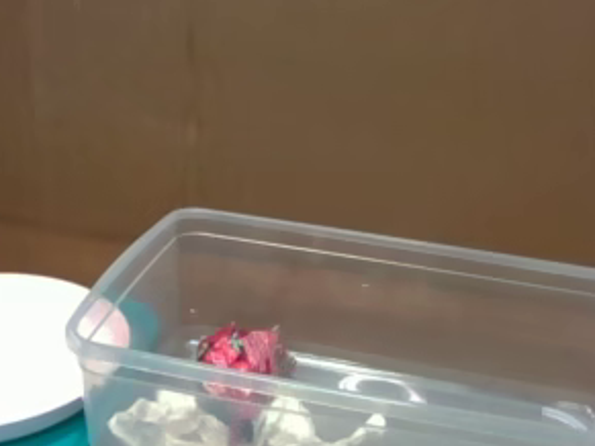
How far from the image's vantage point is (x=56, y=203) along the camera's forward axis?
2.142 ft

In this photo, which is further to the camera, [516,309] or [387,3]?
[387,3]

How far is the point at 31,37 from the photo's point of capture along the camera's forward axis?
59.8cm

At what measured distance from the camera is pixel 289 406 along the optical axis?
0.278 m

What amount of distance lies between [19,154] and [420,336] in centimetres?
42.3

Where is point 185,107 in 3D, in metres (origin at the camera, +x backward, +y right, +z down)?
(-0.602, -0.101, -0.102)

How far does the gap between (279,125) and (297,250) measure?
0.616 ft

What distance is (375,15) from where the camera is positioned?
55.4 cm

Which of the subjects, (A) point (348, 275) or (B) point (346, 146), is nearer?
(A) point (348, 275)

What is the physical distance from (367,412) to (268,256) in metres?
0.187

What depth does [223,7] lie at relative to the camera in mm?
567

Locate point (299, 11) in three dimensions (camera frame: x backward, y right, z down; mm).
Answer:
(-561, 2, -173)

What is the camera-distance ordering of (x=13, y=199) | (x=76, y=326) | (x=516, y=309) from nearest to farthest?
1. (x=76, y=326)
2. (x=516, y=309)
3. (x=13, y=199)

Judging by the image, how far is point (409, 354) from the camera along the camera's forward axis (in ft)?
1.503

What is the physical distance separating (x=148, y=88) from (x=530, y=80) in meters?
0.327

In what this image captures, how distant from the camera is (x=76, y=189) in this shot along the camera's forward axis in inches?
25.38

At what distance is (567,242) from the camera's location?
59.9 cm

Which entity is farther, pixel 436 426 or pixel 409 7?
pixel 409 7

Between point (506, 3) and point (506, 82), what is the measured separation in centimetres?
6.2

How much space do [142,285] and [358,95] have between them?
0.935 ft

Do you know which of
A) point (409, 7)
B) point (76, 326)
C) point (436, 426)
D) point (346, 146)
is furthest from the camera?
point (346, 146)

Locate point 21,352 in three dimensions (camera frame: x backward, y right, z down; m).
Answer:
(-0.437, -0.186, 0.087)

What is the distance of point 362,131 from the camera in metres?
0.588
